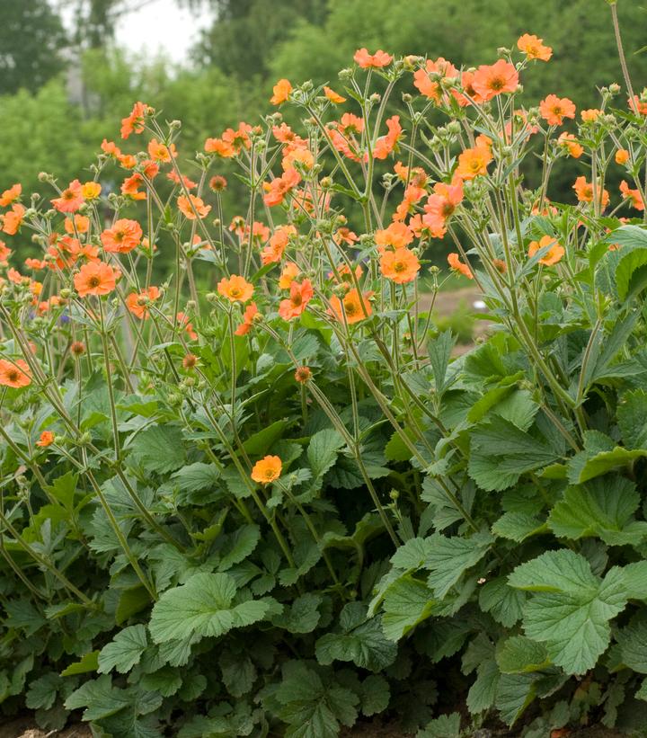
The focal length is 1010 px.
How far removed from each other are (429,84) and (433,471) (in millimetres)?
779

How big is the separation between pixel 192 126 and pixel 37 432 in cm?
1863

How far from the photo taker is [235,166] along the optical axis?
16.0 meters

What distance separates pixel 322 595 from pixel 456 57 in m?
18.1

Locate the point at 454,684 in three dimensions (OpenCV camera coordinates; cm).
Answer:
(31, 76, 241)

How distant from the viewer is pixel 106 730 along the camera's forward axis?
248cm

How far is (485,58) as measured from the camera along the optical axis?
707 inches

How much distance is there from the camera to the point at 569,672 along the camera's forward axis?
166 cm

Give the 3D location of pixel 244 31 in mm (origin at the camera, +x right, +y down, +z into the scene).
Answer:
(-2090, -8959, 26766)

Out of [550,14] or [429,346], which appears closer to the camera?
[429,346]

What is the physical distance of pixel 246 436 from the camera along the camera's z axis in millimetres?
2596

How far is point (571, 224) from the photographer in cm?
234

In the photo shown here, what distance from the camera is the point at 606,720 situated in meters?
1.94

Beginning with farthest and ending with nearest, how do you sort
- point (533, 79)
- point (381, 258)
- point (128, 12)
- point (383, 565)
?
point (128, 12) → point (533, 79) → point (383, 565) → point (381, 258)

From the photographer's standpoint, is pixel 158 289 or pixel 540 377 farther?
pixel 158 289

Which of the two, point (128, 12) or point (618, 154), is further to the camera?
point (128, 12)

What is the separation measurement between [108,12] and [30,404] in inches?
1353

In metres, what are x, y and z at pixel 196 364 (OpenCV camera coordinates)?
(-0.29, -0.01, 2.29)

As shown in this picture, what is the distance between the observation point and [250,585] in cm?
246

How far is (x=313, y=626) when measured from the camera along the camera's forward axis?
2.30 meters

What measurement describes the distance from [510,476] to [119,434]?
47.8 inches

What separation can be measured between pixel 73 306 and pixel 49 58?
110 ft

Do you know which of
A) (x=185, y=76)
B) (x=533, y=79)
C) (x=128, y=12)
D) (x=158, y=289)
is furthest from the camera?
(x=128, y=12)
